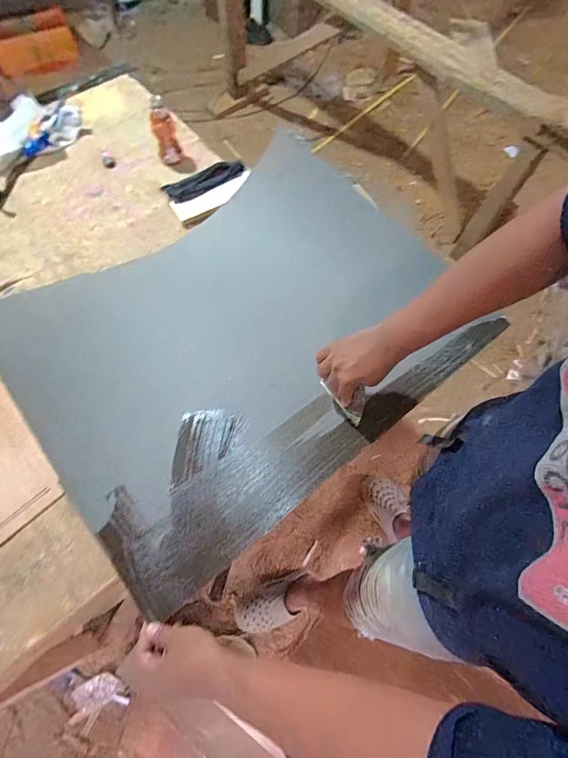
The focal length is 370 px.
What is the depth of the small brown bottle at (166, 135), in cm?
89.7
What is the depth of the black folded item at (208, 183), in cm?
88.4
